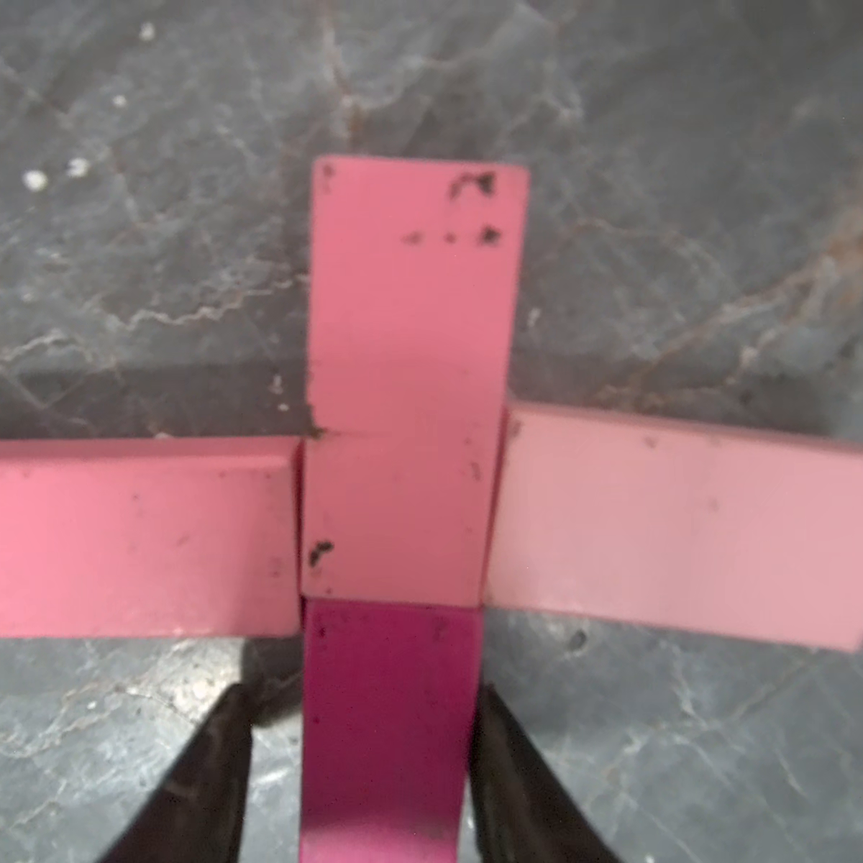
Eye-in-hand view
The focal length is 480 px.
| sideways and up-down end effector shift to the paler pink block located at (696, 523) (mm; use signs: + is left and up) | (-49, 44) |
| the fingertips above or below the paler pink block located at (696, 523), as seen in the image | below |
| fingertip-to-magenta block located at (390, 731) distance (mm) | 17 |
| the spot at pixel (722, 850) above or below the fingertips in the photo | below |
